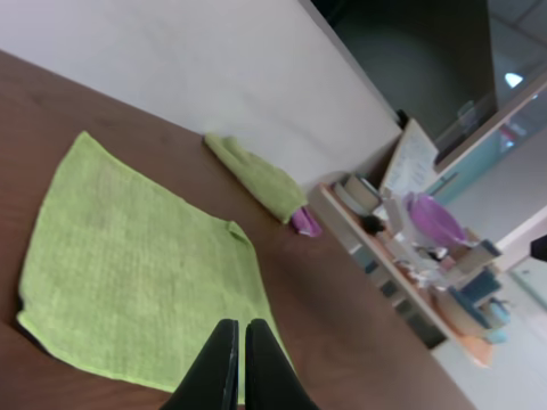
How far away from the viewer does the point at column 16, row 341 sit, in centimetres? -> approx. 23.8 centimetres
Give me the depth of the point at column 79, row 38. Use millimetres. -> approx. 580 millimetres
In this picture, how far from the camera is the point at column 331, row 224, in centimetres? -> approx. 143.7 centimetres
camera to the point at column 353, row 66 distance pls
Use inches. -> approx. 43.4 inches
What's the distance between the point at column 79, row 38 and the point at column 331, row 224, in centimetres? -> approx. 107.0 centimetres
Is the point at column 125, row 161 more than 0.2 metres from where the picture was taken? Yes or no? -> yes
